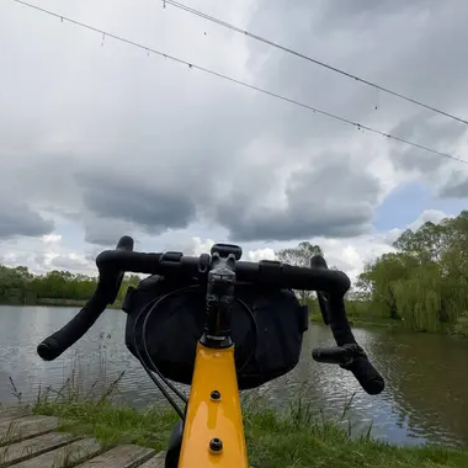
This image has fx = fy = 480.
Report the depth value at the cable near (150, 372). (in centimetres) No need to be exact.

I'd estimate 77 centimetres.

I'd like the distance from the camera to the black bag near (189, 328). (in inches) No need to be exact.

I'd estimate 30 inches.

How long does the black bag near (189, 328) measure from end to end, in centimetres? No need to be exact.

Around 28 centimetres, longest side.

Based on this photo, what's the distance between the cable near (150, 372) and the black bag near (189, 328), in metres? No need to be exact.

It's about 0.10 metres.

